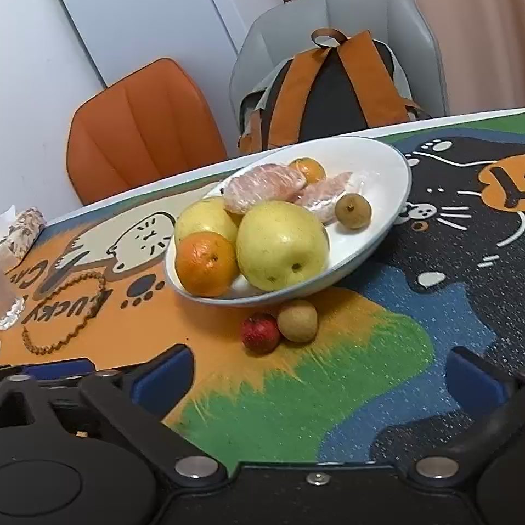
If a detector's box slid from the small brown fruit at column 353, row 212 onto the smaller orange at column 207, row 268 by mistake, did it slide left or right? Left
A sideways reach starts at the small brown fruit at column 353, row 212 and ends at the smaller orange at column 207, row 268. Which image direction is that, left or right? Left
